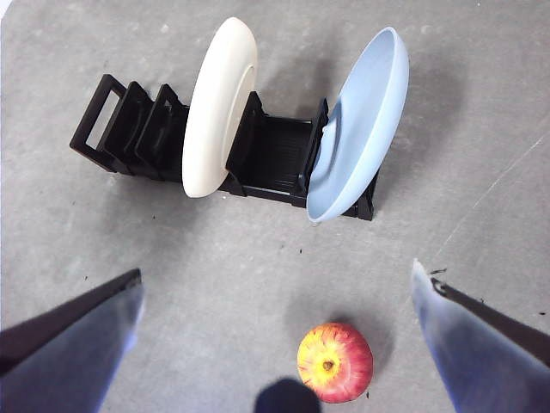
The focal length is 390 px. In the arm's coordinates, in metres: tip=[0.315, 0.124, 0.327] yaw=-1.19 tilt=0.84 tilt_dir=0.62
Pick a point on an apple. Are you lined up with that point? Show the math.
Apple: at (342, 380)
Where the gripper would land if lowered straight down: (354, 354)
Offset right in the image ~ 0.023 m (as if seen from straight overhead; perspective puts the point's pixel left of the landing spot)
Offset up in the image ~ -0.033 m
Image right, in the arm's axes = (cos(yaw), sin(yaw)) = (cos(-1.19), sin(-1.19)) = (0.372, -0.928)
Image up, in the arm's axes = (-sin(yaw), cos(yaw)) = (0.928, 0.372)
Move = offset right * image right + offset up * image up = 0.023 * (0.372, -0.928) + (-0.033) * (0.928, 0.372) = (-0.022, -0.034) m
New position = tip + move = (0.315, 0.124) + (-0.022, -0.034) = (0.293, 0.090) m
Length of the move = sqrt((-0.022)**2 + (-0.034)**2) = 0.040 m
Lined up (within 0.02 m)? 0.040 >= 0.02, so no
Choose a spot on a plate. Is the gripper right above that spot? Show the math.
Plate: at (226, 79)
Where the gripper would land if lowered straight down: (354, 354)
Offset right in the image ~ -0.084 m
Offset up in the image ~ 0.220 m
Image right, in the arm's axes = (cos(yaw), sin(yaw)) = (cos(-1.19), sin(-1.19)) = (0.372, -0.928)
Image up, in the arm's axes = (-sin(yaw), cos(yaw)) = (0.928, 0.372)
Move = offset right * image right + offset up * image up = -0.084 * (0.372, -0.928) + 0.220 * (0.928, 0.372) = (0.173, 0.160) m
New position = tip + move = (0.315, 0.124) + (0.173, 0.160) = (0.488, 0.284) m
Length of the move = sqrt(0.173**2 + 0.160**2) = 0.236 m
Lined up (within 0.02 m)? 0.236 >= 0.02, so no
